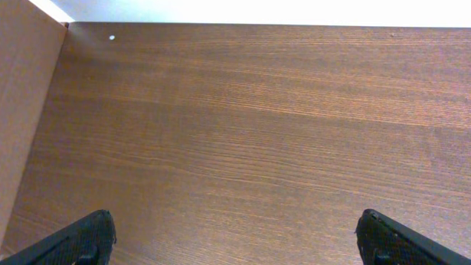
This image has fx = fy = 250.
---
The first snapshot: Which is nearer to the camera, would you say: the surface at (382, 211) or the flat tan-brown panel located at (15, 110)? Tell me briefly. It's the surface at (382, 211).
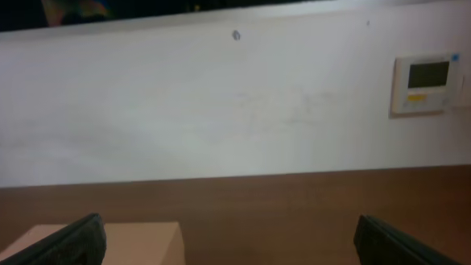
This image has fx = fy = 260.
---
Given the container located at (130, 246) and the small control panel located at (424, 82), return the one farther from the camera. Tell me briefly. The small control panel is further away.
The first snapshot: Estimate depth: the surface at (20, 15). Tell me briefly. The surface at (20, 15) sits about 40.7 centimetres away.
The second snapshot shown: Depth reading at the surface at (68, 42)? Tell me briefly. The surface at (68, 42) sits about 57.5 centimetres away.
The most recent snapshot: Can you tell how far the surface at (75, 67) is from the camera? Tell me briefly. I'd say 59.1 centimetres.
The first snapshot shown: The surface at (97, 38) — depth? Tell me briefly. About 46.3 centimetres from the camera.
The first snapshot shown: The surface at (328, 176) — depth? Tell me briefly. Maybe 33.6 centimetres.
